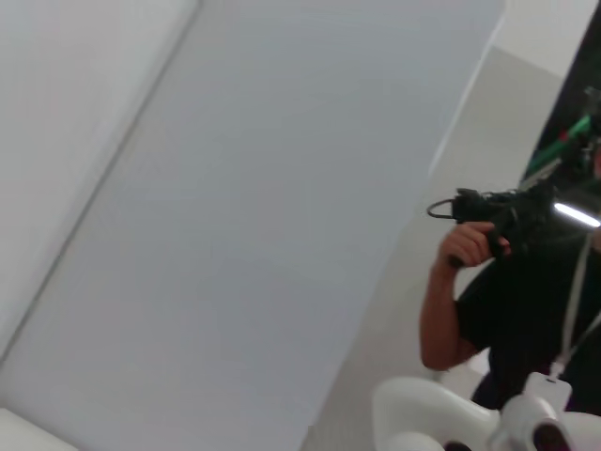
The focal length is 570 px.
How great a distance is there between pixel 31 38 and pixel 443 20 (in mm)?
505

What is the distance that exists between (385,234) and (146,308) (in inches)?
12.38

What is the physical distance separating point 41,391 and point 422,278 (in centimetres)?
81.3

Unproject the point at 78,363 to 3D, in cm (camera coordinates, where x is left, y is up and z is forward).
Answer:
(26.6, -16.7, 71.2)

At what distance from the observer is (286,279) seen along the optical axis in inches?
28.18

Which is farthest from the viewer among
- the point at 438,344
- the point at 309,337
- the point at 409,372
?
the point at 409,372

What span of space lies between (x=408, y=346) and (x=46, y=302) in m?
0.770

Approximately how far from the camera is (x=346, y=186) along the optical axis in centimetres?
73.2

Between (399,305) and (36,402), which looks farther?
(399,305)

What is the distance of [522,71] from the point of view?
1428mm

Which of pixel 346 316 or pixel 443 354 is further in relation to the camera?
pixel 443 354

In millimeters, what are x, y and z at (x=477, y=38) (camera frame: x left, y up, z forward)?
(-240, 249, 756)

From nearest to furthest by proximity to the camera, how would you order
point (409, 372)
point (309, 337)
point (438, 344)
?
point (309, 337), point (438, 344), point (409, 372)

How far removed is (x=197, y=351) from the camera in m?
0.707

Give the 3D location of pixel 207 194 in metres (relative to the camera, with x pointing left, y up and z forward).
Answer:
(0.113, 0.044, 0.738)

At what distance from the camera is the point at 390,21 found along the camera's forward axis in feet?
2.506

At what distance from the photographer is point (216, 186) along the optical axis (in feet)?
2.426

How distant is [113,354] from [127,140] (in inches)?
10.83

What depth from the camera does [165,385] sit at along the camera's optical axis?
70.3 cm

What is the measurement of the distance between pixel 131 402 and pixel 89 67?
1.306ft

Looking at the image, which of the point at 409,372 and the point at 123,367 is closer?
the point at 123,367

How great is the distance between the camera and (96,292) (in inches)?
28.52

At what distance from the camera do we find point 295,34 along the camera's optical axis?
2.516 feet
